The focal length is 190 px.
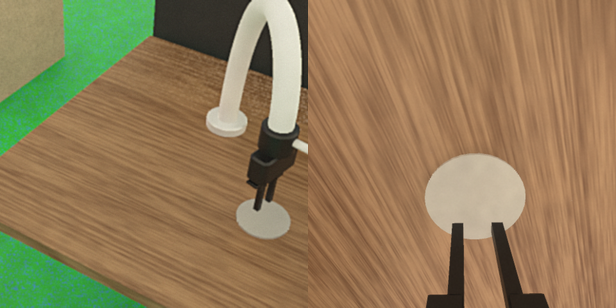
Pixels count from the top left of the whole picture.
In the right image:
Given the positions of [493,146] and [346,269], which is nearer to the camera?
[493,146]

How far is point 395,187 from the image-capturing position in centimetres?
19.1

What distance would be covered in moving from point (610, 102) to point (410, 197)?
0.667 feet

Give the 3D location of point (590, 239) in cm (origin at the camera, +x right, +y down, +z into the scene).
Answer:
(14.5, 9.7, 21.4)

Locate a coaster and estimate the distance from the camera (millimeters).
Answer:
[475,194], 189 millimeters

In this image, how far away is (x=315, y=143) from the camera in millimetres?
174

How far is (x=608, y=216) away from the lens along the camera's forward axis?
202 millimetres

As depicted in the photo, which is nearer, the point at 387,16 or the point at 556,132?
the point at 387,16

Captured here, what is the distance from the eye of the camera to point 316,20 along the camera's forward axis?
0.455 feet

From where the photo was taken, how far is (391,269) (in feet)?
0.773

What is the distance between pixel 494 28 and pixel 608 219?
0.221 metres

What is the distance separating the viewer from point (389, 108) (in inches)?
6.37

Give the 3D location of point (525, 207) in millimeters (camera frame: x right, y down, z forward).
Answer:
(67, 57, 199)

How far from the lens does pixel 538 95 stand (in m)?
0.157

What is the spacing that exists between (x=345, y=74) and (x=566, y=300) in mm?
368

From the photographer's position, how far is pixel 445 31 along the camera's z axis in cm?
14.1

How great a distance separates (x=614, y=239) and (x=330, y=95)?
0.325 m

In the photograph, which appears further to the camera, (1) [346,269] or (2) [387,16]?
(1) [346,269]
